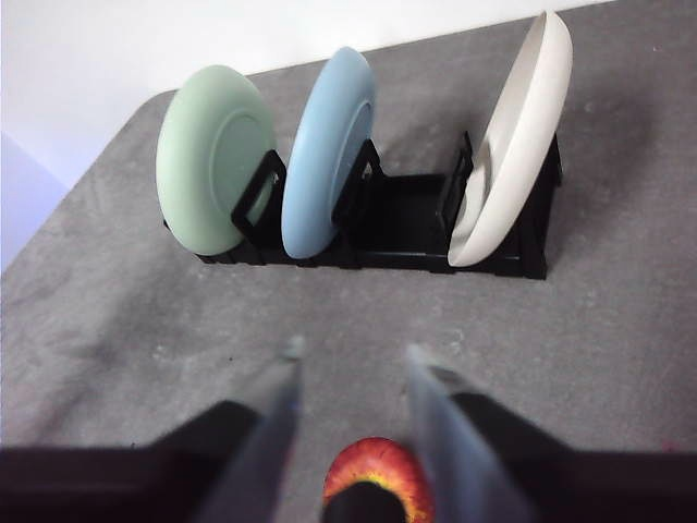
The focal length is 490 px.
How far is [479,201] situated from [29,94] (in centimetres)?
105.7

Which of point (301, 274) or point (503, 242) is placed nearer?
point (503, 242)

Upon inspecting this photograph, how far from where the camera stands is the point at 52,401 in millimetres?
564

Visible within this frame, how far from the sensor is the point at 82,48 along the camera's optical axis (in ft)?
3.047

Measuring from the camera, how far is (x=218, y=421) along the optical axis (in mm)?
88

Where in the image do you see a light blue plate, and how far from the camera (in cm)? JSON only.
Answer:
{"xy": [325, 150], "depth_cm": 37.5}

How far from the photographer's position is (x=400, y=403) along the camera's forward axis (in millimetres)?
395

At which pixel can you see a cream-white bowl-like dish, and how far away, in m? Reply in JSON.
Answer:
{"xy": [514, 147], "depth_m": 0.291}

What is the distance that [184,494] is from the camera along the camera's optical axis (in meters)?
0.060

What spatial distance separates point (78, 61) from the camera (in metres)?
0.959

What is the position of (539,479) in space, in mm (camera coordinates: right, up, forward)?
(23, -28, 63)

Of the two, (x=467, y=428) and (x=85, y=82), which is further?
(x=85, y=82)

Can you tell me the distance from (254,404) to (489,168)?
42.3 cm

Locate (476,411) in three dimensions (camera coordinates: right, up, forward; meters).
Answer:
(0.023, -0.029, 0.094)

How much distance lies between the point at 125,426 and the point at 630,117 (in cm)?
58.2

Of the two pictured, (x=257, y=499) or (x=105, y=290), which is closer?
(x=257, y=499)

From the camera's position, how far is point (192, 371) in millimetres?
506

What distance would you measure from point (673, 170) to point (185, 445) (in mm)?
464

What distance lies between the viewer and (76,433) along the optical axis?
0.519 meters
